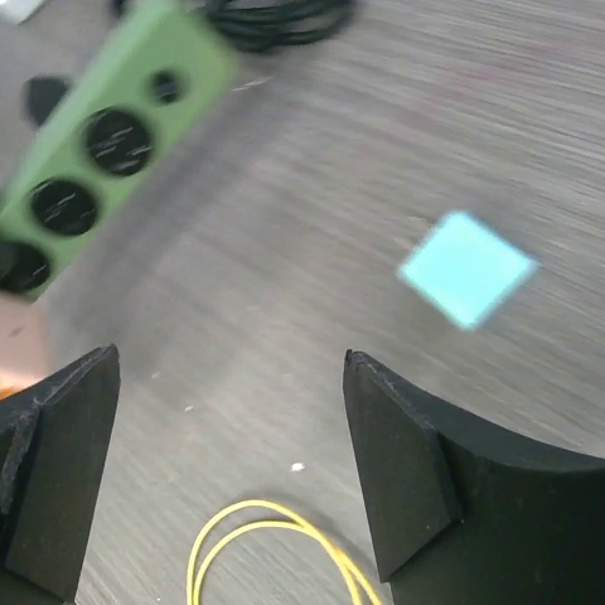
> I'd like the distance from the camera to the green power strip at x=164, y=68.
0.223 m.
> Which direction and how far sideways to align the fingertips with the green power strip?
0.031 m to the left.
